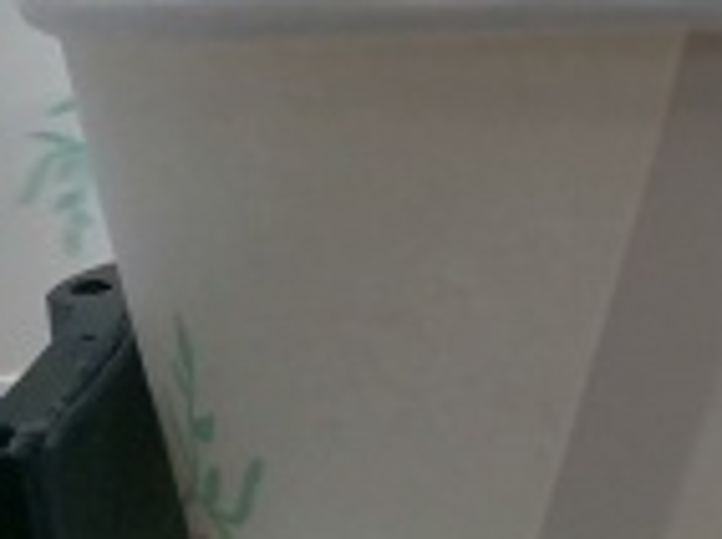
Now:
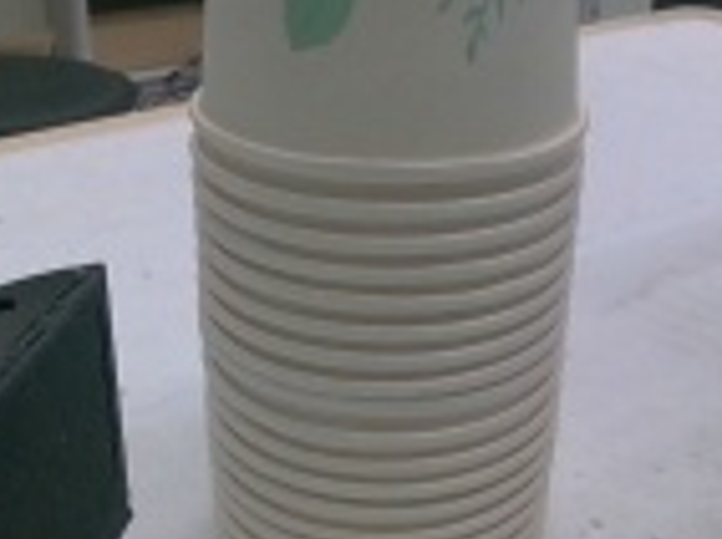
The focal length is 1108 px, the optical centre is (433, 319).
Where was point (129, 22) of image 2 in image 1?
out of view
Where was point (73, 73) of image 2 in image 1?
out of view
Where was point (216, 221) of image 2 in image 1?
out of view
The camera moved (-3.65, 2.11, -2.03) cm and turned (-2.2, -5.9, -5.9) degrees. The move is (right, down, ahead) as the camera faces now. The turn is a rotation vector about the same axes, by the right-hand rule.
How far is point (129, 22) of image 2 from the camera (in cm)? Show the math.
Match in image 1: out of view, so can't triangulate
Estimated depth ≈ 271.0 cm
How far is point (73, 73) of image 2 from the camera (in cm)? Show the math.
Match in image 1: out of view, so can't triangulate
Estimated depth ≈ 128.0 cm
